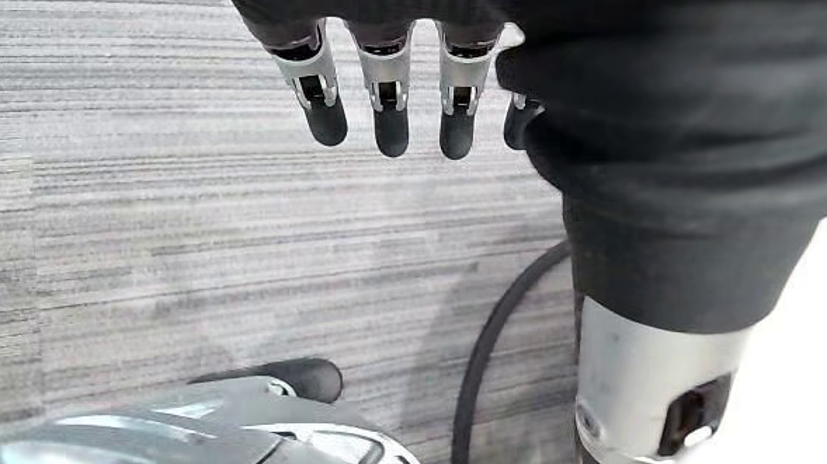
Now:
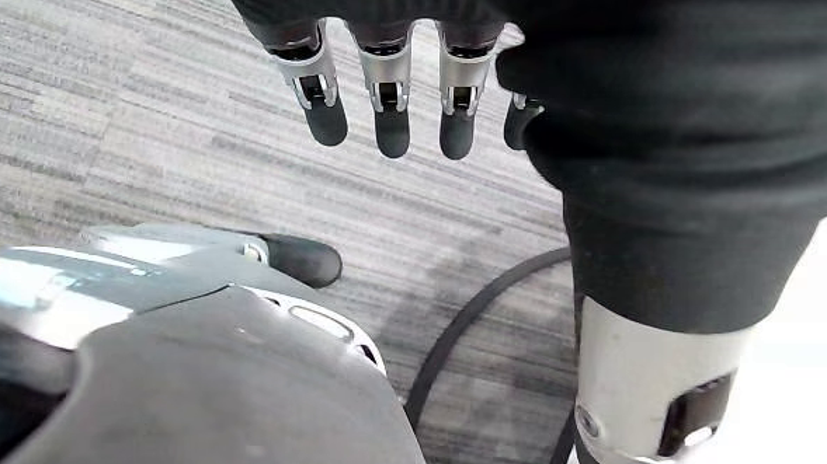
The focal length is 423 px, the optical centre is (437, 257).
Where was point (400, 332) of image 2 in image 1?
[420, 409]
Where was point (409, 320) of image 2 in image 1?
[424, 393]
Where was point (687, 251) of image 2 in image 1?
on the gripper
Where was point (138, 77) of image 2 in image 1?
[47, 278]
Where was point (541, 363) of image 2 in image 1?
[559, 376]
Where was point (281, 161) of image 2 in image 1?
[235, 298]
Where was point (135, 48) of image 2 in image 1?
[29, 248]
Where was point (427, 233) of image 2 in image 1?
[407, 302]
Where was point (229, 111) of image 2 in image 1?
[158, 271]
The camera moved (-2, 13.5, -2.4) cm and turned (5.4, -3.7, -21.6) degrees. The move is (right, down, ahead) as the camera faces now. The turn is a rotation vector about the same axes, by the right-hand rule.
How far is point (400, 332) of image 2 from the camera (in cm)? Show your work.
Same point in image 1: (420, 409)
Lens distortion: small
Corrected for the turn = (420, 409) rotated by (-5.4, 3.7, 21.6) degrees = (382, 441)
Disparity in y = 441 - 332 = 109 px
Pixels from centre = 441 - 257 = 184 px
Depth = (focal length * move down - pixels from centre * move ahead) / disparity = (423 * 13.5 - 184 * (-2.4)) / 109 = (5710.5 - (-441.6)) / 109 = 6152.1 / 109 = 56.4 cm
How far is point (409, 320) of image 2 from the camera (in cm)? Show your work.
Same point in image 1: (424, 393)
Lens distortion: small
Corrected for the turn = (424, 393) rotated by (-5.4, 3.7, 21.6) degrees = (392, 427)
Disparity in y = 427 - 320 = 107 px
Pixels from centre = 427 - 257 = 170 px
Depth = (focal length * move down - pixels from centre * move ahead) / disparity = (423 * 13.5 - 170 * (-2.4)) / 107 = (5710.5 - (-408)) / 107 = 6118.5 / 107 = 57.2 cm
